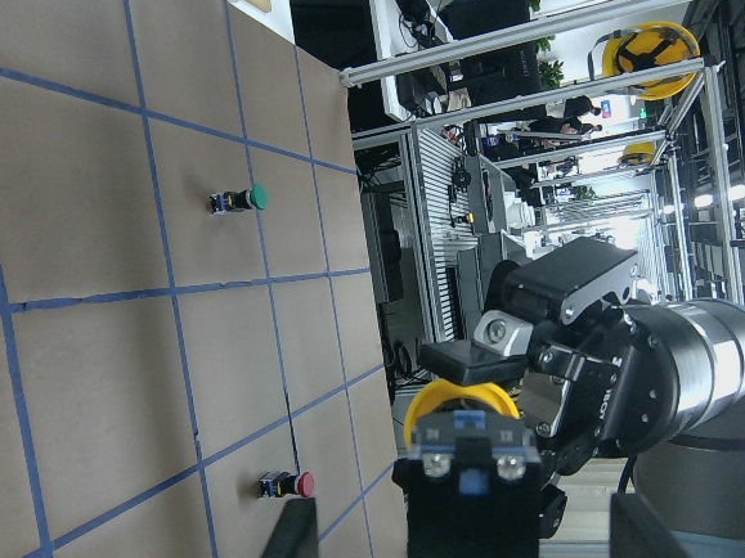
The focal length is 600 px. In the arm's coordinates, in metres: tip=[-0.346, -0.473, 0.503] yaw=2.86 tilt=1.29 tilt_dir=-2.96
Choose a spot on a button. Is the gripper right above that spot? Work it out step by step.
Button: at (466, 487)
Spot straight below the gripper: (461, 517)
Offset right in the image ≈ 0.049 m
Offset up in the image ≈ 0.009 m
Image right, in the arm's axes = (cos(yaw), sin(yaw)) = (cos(2.86), sin(2.86)) = (-0.961, 0.278)
Image up, in the arm's axes = (-sin(yaw), cos(yaw)) = (-0.278, -0.961)
Move = offset right * image right + offset up * image up = 0.049 * (-0.961, 0.278) + 0.009 * (-0.278, -0.961) = (-0.050, 0.005) m
New position = tip + move = (-0.346, -0.473) + (-0.050, 0.005) = (-0.396, -0.468) m
Distance to move = sqrt((-0.050)^2 + 0.005^2) = 0.050 m
Lined up (within 0.02 m)? 0.050 >= 0.02, so no
